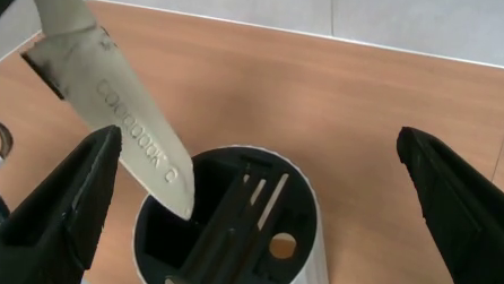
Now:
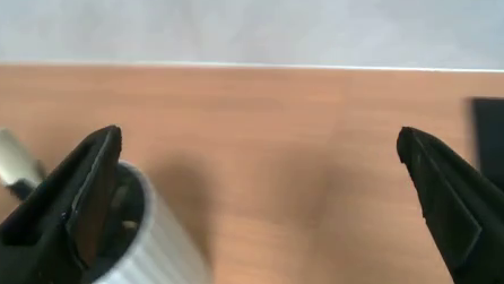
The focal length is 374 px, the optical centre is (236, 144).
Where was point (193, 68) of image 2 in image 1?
[330, 32]
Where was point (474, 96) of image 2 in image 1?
out of view
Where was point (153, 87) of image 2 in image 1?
[279, 47]
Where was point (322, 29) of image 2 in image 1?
out of view
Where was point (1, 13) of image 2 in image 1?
out of view
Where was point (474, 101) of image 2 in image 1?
out of view
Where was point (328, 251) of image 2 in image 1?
out of view
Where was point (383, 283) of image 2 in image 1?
out of view
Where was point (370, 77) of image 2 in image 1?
out of view
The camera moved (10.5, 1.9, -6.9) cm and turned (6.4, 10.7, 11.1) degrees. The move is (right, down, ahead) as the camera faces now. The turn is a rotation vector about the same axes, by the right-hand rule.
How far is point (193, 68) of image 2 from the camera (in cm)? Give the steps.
Match in image 1: (330, 32)
Lens distortion: small
With the camera's turn undone = (330, 32) rotated by (-6.4, -10.7, -11.1) degrees = (239, 70)
Parallax in x = 239 - 193 = 46 px
Pixels from centre = 239 - 236 = 3 px
Depth = (focal length * move right - pixels from centre * move ahead) / parallax = (374 * 10.5 - 3 * (-6.9)) / 46 = (3927 - (-20.7)) / 46 = 3947.7 / 46 = 85.8 cm
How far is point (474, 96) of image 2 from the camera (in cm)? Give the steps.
Match in image 1: out of view, so can't triangulate
Depth ≈ 64.9 cm
